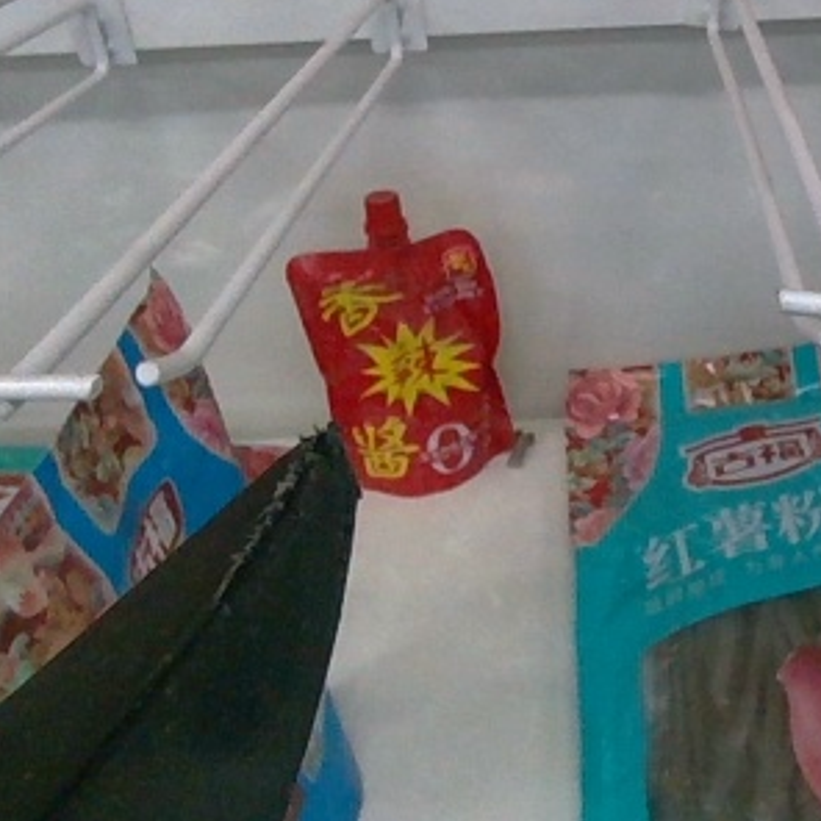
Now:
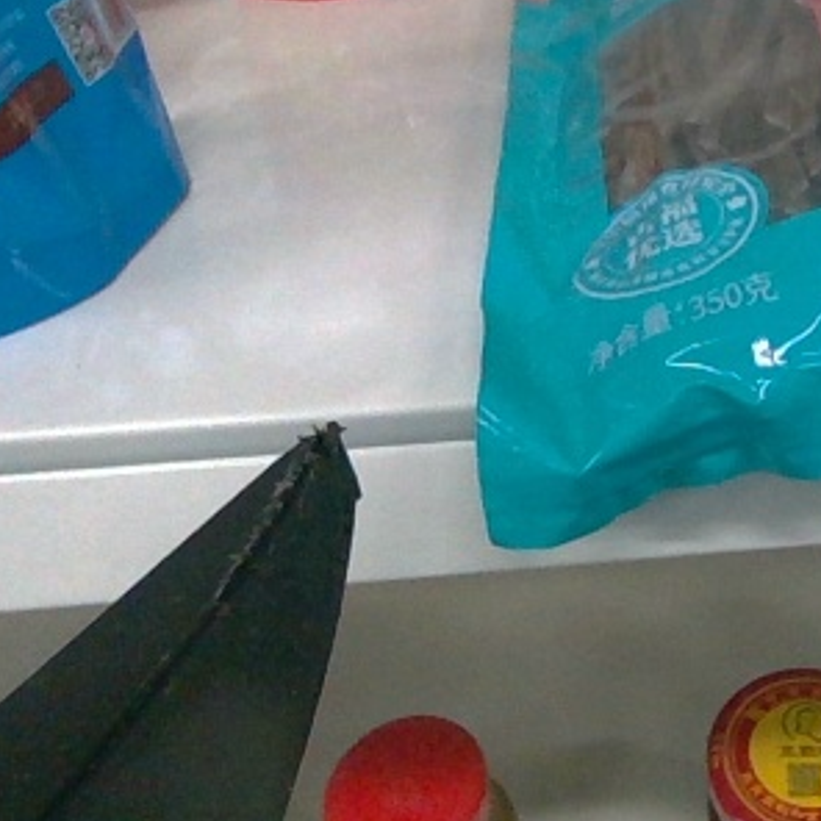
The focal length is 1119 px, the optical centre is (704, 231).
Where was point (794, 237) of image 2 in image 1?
out of view
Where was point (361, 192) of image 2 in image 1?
[480, 795]
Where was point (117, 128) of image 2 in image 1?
[327, 795]
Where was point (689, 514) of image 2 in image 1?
out of view
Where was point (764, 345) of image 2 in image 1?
out of view
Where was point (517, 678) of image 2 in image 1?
out of view
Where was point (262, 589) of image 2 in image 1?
on the gripper
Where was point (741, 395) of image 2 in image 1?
out of view
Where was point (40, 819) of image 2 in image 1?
on the gripper
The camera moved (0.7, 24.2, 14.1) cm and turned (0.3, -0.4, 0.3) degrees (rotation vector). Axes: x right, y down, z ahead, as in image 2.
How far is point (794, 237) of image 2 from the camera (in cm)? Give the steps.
Match in image 1: out of view, so can't triangulate
Depth ≈ 21.3 cm
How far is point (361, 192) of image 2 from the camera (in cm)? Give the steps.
Match in image 1: (480, 795)
Lens distortion: small
Without the rotation = (480, 795) rotated by (-0.3, 0.4, -0.3) degrees = (491, 803)
Disparity in y = 803 - 192 = 611 px
Pixels from centre = 803 - 231 = 572 px
Depth = (focal length · move down - pixels from centre · move ahead) / disparity = (1119 · 24.2 - 572 · 14.1) / 611 = (27079.8 - 8065.2) / 611 = 19014.6 / 611 = 31.1 cm
